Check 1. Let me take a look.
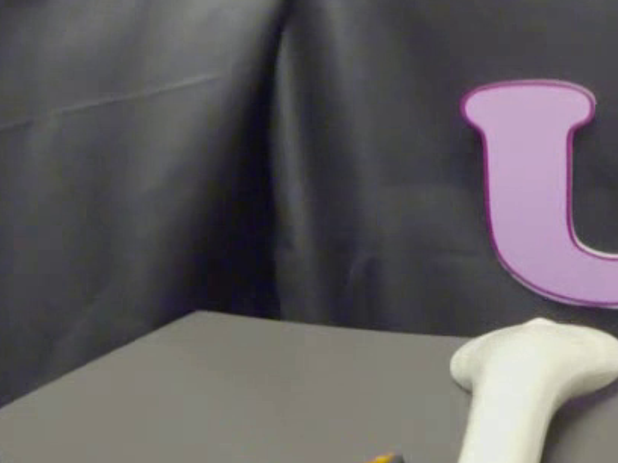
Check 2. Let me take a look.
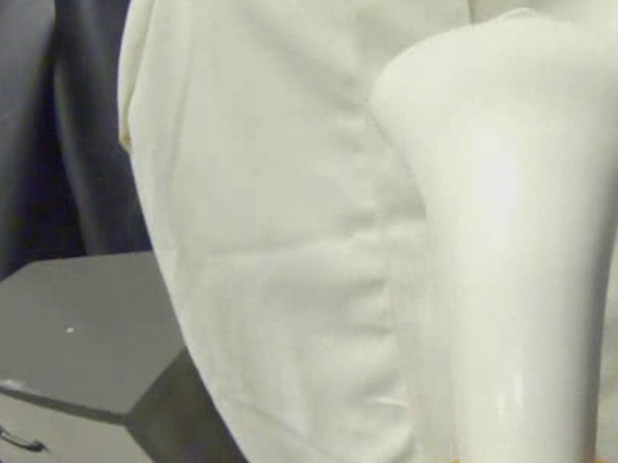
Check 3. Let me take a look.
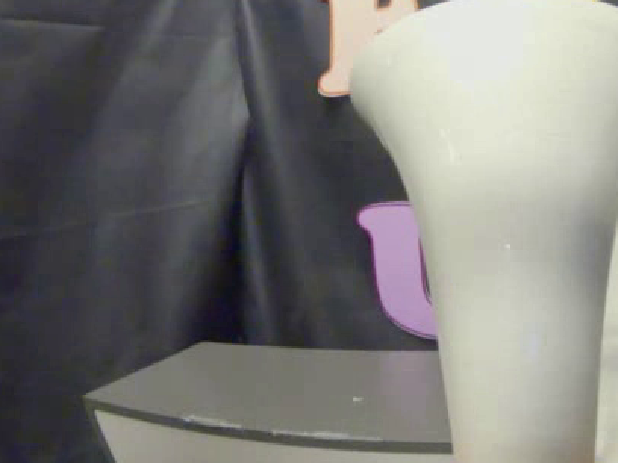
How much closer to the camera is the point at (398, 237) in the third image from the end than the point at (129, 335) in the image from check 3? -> 17.3 cm
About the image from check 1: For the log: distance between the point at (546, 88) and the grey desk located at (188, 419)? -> 49.1 cm
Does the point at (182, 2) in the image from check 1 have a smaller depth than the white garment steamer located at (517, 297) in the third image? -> Nope
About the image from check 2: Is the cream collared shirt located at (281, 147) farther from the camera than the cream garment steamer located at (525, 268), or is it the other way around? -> The cream collared shirt
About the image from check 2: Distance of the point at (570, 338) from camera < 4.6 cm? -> Nope
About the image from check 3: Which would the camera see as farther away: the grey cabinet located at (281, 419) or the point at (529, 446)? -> The grey cabinet located at (281, 419)
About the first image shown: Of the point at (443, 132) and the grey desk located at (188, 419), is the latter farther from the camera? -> Nope
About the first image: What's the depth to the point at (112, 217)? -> 50.5 cm
